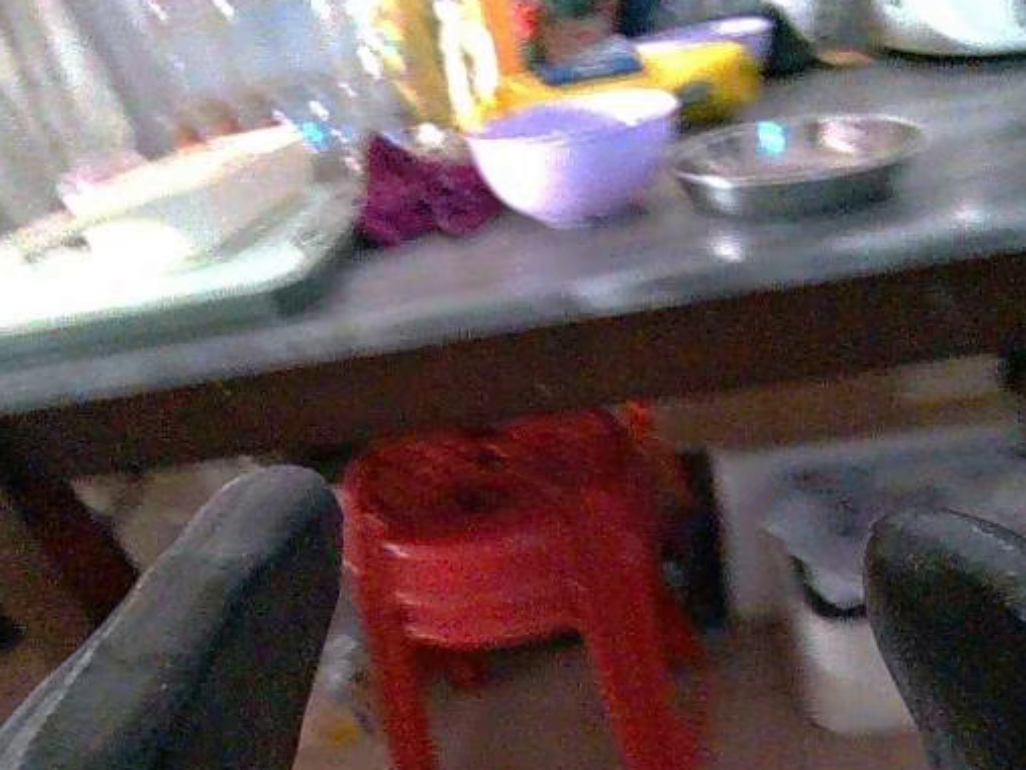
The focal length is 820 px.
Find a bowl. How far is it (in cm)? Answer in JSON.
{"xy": [574, 160], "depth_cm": 50.0}
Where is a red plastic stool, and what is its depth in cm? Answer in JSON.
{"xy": [511, 534], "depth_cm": 73.4}
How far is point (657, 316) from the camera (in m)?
0.46
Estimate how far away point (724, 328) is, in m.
0.47
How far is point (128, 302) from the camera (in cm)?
51.0
